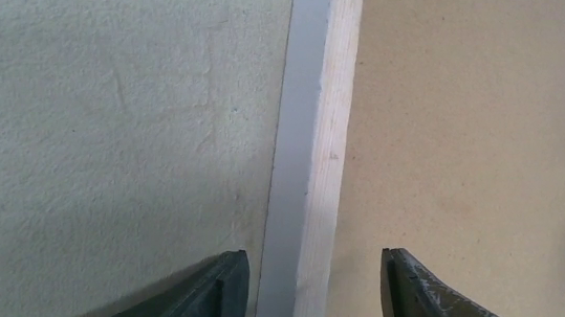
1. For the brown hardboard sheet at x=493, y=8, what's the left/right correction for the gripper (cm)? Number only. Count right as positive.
9.3
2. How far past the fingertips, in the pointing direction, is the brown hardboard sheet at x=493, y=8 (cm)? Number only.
15.6
